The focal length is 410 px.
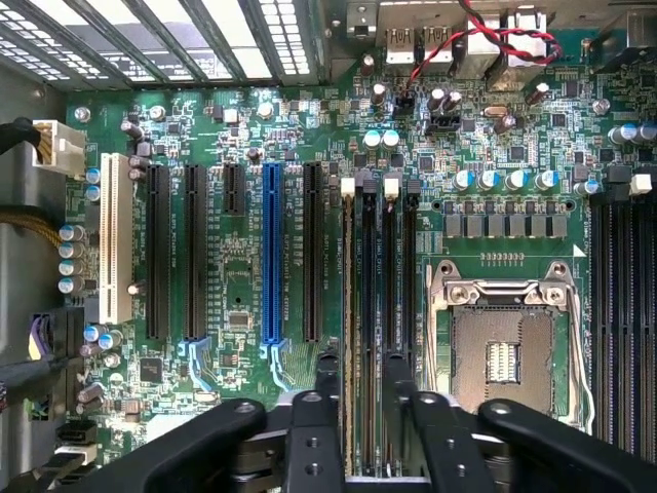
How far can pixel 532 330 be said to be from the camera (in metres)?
0.200

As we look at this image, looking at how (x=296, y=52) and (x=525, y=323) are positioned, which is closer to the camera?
(x=296, y=52)

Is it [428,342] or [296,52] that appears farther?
[428,342]

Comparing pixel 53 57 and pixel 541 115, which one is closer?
pixel 53 57

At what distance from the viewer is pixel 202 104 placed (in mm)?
213

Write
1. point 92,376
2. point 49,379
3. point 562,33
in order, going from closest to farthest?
1. point 49,379
2. point 562,33
3. point 92,376

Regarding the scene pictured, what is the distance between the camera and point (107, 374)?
21.5 centimetres

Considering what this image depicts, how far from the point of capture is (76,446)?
21.2cm

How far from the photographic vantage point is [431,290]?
0.203m

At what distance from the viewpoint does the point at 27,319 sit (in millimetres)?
199

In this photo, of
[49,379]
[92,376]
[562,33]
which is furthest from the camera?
[92,376]

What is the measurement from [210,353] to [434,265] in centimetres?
12.5

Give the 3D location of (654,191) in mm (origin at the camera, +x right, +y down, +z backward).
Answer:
(151, -28, -185)

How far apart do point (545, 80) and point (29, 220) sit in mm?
266

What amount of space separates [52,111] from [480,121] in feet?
0.741

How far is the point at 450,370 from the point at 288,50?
0.169m

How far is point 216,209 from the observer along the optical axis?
0.212 meters

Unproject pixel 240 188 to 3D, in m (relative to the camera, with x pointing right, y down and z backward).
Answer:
(-0.044, -0.032, -0.206)

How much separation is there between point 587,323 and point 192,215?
207 mm

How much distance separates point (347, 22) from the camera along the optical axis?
183 mm

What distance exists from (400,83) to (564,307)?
13.9 centimetres

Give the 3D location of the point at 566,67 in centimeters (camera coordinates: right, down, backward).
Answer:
(12.1, -9.3, -20.2)

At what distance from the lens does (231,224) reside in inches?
8.34
